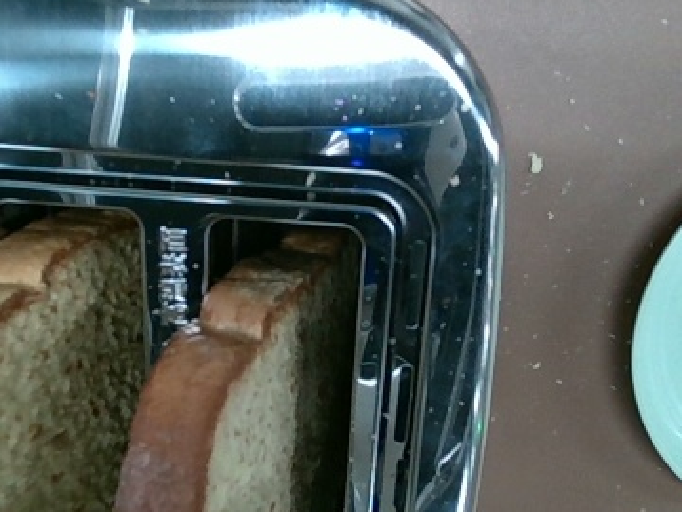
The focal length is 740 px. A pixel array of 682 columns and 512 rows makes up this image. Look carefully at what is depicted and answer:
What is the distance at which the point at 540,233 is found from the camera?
0.347 m

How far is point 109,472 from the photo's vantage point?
20.1 cm

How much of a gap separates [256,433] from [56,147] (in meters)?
0.077

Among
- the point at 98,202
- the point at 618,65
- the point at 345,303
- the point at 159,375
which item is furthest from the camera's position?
the point at 618,65

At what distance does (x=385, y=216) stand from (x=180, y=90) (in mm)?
52

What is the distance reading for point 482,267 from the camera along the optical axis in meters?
0.170

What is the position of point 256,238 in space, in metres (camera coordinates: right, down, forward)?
(-0.021, -0.004, 0.185)

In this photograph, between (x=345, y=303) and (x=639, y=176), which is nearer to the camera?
(x=345, y=303)

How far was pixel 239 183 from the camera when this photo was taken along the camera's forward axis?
0.165 m

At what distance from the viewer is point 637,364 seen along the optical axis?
338mm

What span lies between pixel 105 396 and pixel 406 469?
0.082 m

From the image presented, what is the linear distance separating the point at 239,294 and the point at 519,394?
23.7 centimetres

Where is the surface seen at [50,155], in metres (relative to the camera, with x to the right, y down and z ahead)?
(-0.065, -0.022, 0.166)

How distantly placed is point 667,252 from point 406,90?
212mm

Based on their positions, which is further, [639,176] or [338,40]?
[639,176]

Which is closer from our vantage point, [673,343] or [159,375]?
[159,375]

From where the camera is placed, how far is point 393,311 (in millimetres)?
173

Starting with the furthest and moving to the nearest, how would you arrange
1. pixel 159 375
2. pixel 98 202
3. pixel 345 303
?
pixel 345 303 → pixel 98 202 → pixel 159 375

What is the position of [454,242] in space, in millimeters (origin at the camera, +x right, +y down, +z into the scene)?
(26, -3, 168)

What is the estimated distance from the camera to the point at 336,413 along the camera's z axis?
0.205 metres

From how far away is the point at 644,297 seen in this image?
0.328m

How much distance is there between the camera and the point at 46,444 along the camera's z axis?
0.171 metres
